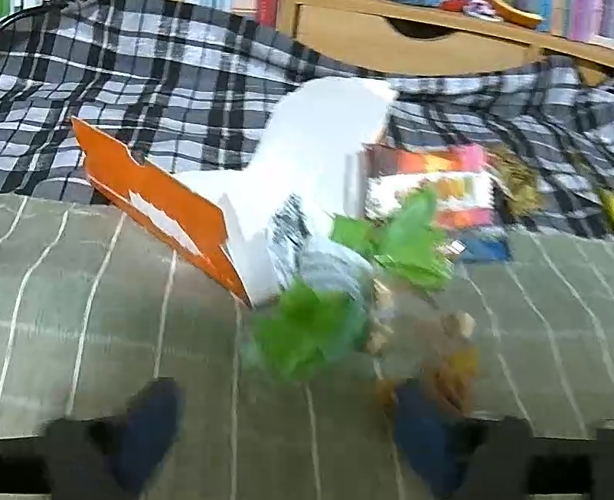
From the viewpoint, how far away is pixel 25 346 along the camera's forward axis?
0.200 meters

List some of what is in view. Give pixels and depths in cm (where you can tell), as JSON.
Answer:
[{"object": "clear snack bag", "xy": [439, 359]}, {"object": "checked cloth", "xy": [67, 98]}, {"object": "wooden drawer box", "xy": [412, 37], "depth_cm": 50.6}, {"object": "macaron packet", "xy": [435, 186]}]

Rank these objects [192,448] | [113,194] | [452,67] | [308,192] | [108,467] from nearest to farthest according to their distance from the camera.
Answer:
[108,467] < [192,448] < [113,194] < [308,192] < [452,67]

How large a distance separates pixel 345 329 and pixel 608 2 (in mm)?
545

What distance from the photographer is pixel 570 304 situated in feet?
0.916

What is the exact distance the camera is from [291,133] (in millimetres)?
321

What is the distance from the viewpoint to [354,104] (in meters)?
0.281

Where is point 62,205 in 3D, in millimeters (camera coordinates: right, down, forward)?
(-129, -23, 283)

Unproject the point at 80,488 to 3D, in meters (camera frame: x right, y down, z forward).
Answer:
(-0.032, 0.034, 0.072)

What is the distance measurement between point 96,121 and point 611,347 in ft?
1.151

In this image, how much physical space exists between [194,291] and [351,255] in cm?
7.0

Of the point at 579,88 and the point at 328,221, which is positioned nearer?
the point at 328,221

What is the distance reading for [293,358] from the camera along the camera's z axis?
0.196 metres

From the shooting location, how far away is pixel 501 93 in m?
0.514

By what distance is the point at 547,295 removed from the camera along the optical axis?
0.283 m

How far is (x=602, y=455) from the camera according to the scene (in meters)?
0.081

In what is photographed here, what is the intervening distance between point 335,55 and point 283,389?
36.9 cm

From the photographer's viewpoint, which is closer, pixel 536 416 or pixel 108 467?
pixel 108 467
